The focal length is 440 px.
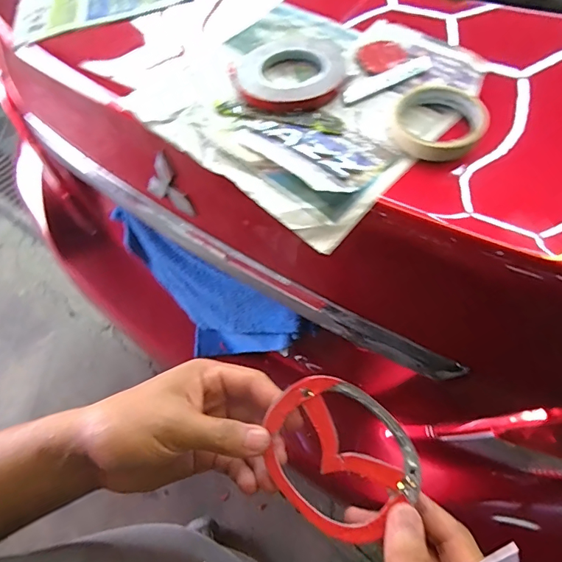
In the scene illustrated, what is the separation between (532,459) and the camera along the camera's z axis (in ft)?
1.770

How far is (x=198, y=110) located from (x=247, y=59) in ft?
0.371

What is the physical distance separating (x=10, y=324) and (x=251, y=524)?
1.276m

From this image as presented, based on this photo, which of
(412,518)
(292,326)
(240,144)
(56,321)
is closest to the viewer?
(412,518)

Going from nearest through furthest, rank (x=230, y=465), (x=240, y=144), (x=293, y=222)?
(x=230, y=465) → (x=293, y=222) → (x=240, y=144)

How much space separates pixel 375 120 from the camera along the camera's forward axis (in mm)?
476

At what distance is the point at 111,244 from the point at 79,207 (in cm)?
11.3

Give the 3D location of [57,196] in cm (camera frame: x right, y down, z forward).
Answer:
(-53.2, -20.1, 103.7)

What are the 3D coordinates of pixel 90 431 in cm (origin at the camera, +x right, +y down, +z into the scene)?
(-12.5, 9.9, 28.4)

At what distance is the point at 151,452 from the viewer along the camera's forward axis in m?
0.276

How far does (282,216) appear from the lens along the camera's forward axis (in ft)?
1.379

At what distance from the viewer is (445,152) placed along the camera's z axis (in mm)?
429

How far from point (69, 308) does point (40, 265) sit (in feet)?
1.168

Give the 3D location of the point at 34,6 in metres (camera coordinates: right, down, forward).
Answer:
(-0.407, -0.453, 0.728)

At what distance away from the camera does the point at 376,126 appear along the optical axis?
472 millimetres

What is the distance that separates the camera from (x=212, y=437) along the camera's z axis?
275mm

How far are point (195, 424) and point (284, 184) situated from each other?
0.250 metres

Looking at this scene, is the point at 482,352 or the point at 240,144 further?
the point at 482,352

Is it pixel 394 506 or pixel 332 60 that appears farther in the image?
pixel 332 60

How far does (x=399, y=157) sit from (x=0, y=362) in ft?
6.114

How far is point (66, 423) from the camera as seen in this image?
0.976 feet

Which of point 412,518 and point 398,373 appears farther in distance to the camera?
point 398,373

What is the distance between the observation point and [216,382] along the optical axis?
12.41 inches
